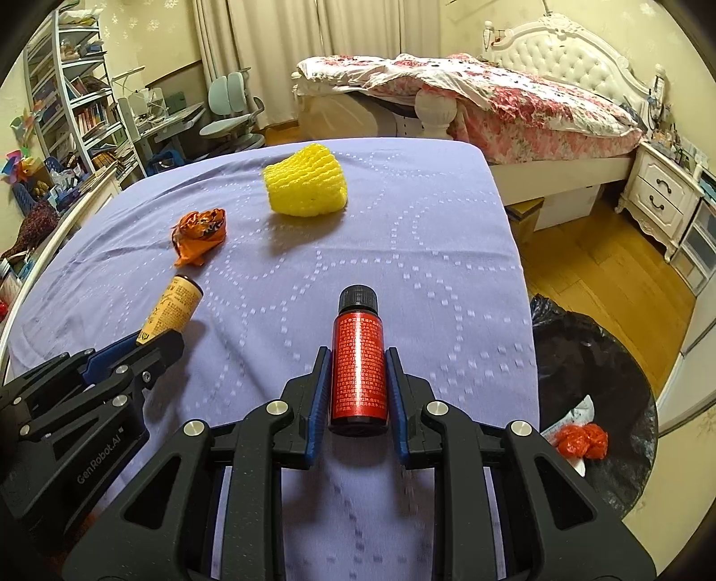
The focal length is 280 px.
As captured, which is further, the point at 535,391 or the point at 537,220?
the point at 537,220

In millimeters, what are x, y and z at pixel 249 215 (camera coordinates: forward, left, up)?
(248, 107, 72)

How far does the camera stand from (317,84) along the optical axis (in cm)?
110.1

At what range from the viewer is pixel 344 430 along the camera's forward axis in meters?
0.097

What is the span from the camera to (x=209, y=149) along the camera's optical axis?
2.119m

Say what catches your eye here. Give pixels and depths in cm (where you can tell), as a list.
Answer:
- red bottle (358, 367): 10.4 cm
- black-lined bin (595, 402)

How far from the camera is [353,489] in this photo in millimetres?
93

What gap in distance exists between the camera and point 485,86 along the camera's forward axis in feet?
1.687

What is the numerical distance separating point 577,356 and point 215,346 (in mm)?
386

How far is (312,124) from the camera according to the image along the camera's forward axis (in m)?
1.640

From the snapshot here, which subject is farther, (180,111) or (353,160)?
(180,111)

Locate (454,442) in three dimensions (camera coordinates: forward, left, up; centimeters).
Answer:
(6.2, -2.5, -4.1)

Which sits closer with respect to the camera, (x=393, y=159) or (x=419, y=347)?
(x=419, y=347)

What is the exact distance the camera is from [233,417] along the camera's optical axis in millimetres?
120

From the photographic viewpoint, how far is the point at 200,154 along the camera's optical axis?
6.910 feet

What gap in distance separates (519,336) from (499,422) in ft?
0.164

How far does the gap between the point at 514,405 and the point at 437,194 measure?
0.185 metres

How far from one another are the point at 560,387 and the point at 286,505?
0.335 meters
